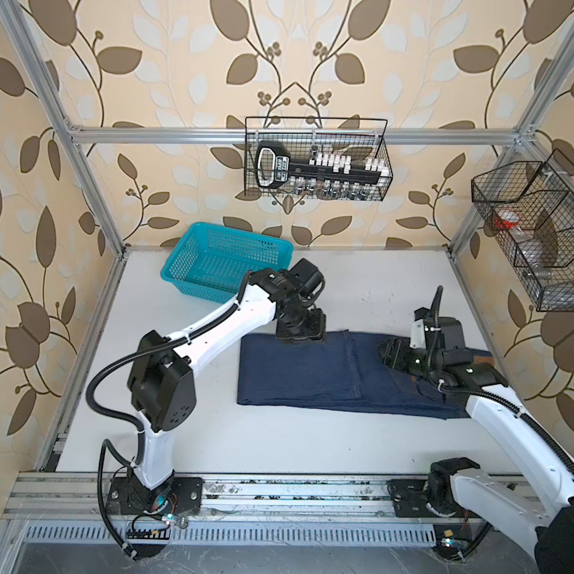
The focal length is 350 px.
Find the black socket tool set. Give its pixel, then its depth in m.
(317, 174), 0.860 m
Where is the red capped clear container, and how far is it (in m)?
(509, 218), 0.823 m
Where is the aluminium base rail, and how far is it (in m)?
(45, 510), 0.739 m
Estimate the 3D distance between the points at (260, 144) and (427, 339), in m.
0.56
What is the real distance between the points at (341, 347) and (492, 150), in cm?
69.4
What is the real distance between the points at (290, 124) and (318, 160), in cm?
16.6
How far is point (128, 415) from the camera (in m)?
0.52
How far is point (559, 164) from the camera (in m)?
0.83
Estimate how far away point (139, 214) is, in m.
1.16
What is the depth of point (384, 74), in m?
0.83
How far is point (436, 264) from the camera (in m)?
1.21
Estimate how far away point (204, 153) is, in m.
0.99
